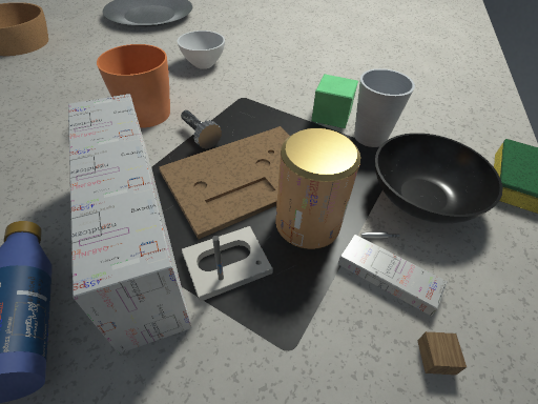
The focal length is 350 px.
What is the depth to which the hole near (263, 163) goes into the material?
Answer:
roughly 0.4 cm
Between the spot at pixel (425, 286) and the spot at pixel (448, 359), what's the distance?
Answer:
roughly 6.8 cm
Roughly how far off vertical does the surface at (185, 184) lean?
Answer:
roughly 90 deg
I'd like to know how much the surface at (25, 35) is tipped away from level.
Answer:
roughly 79 deg
